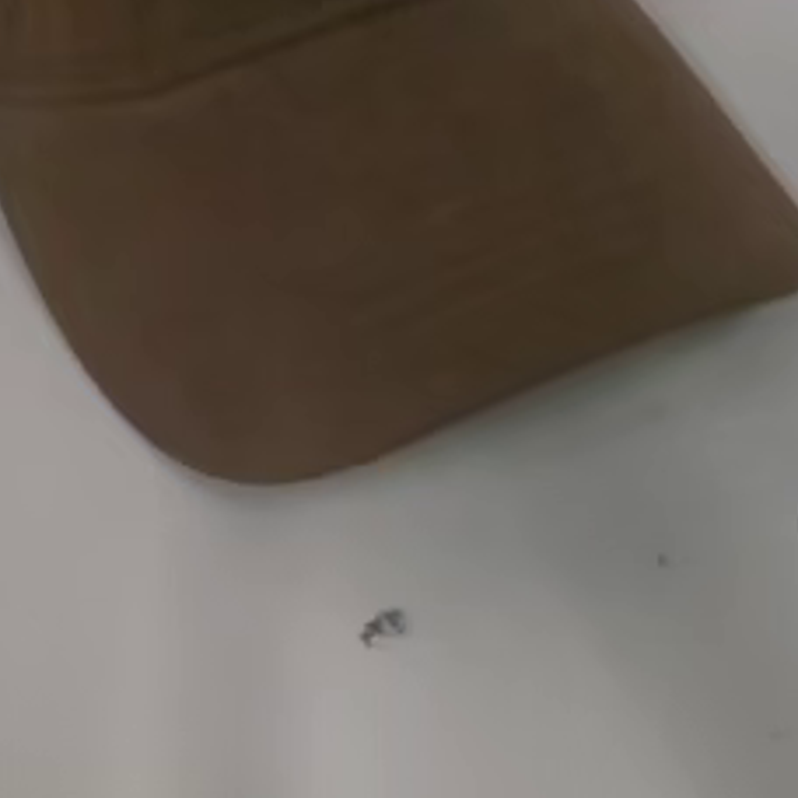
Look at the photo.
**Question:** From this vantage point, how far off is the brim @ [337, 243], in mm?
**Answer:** 266 mm

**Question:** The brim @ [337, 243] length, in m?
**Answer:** 0.148 m

